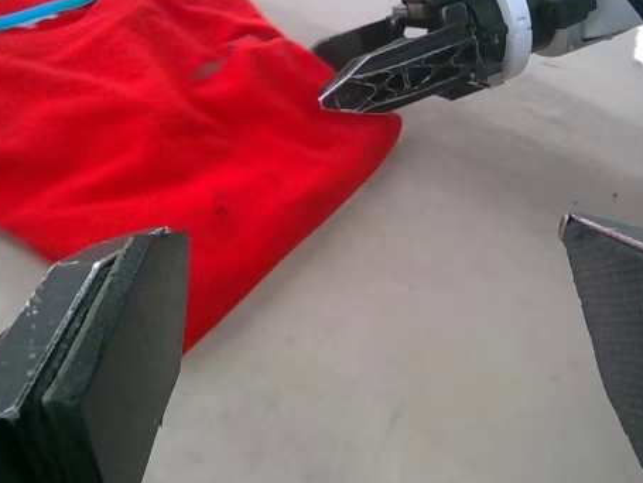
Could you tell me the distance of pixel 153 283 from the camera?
78mm

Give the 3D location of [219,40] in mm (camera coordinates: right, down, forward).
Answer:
(-59, -116, 315)

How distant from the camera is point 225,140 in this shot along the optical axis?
10.00 inches

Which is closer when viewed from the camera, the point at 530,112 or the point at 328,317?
the point at 328,317

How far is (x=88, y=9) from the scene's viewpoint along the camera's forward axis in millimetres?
308

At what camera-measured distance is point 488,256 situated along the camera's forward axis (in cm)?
25.0

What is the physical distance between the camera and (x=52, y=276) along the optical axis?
7.1cm

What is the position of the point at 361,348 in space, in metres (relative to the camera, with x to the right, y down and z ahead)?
(0.014, 0.037, 0.199)

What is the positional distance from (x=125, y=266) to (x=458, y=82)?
24.0cm

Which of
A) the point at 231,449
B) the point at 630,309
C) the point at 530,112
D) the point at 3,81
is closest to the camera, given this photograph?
the point at 630,309

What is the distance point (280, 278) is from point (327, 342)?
0.103 feet

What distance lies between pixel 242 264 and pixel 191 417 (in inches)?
2.44

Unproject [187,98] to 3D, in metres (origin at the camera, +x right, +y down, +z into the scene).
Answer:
(-0.064, -0.069, 0.262)

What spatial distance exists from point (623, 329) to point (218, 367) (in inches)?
5.05

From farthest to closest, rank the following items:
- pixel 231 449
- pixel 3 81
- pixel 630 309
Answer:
pixel 3 81 > pixel 231 449 > pixel 630 309

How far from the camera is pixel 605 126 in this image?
376 mm

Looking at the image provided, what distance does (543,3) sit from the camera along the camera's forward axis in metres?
0.28

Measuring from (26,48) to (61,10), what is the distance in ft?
0.18

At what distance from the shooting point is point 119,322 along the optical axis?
66mm

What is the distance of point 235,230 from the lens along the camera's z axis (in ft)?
0.71

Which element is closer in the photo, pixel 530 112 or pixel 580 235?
pixel 580 235

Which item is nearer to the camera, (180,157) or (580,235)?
(580,235)

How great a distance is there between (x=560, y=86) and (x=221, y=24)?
25.2 centimetres
